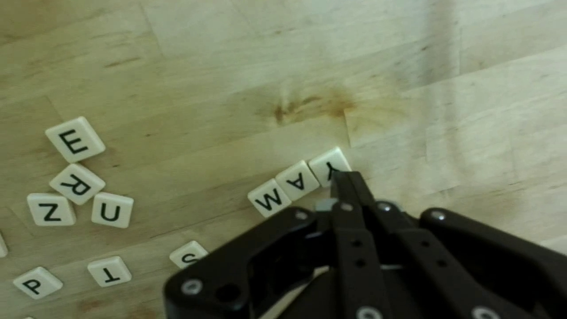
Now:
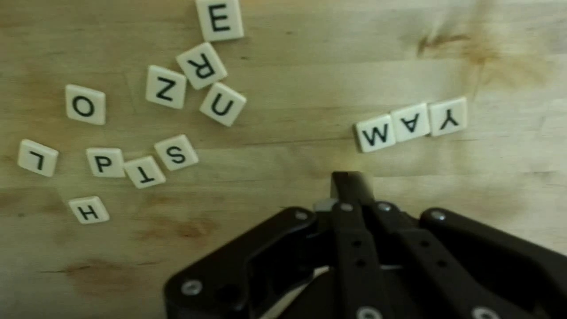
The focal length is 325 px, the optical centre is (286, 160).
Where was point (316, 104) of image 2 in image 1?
[202, 187]
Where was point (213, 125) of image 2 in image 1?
[112, 229]
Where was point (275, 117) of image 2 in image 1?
[169, 207]
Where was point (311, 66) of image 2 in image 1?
[182, 157]
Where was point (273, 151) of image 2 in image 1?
[180, 236]
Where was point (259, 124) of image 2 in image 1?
[156, 217]
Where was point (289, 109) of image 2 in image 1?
[178, 197]
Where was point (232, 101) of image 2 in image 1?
[118, 206]
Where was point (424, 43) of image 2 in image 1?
[280, 112]
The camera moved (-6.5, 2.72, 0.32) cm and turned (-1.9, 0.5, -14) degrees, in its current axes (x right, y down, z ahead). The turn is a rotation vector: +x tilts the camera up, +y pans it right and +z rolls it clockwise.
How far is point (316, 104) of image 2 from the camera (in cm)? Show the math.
Same point in image 1: (202, 187)
Lens distortion: small
With the camera's turn undone = (202, 187) rotated by (1.9, -0.5, 14) degrees = (196, 155)
Shift in x = 196 − 316 = -120 px
Pixels from centre = 196 − 286 = -90 px
Depth = (focal length × move right − pixels from centre × move ahead) ÷ shift = (325 × (-6.5) − (-90) × 0.32) ÷ (-120) = (-2112.5 − (-28.8)) ÷ (-120) = -2083.7 ÷ (-120) = 17.4 cm
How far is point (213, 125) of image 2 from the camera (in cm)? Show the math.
Same point in image 1: (112, 229)
Lens distortion: small
With the camera's turn undone = (112, 229) rotated by (1.9, -0.5, 14) degrees = (99, 174)
Shift in x = 99 − 213 = -114 px
Pixels from centre = 99 − 286 = -187 px
Depth = (focal length × move right − pixels from centre × move ahead) ÷ shift = (325 × (-6.5) − (-187) × 0.32) ÷ (-114) = (-2112.5 − (-59.84)) ÷ (-114) = -2052.66 ÷ (-114) = 18.0 cm
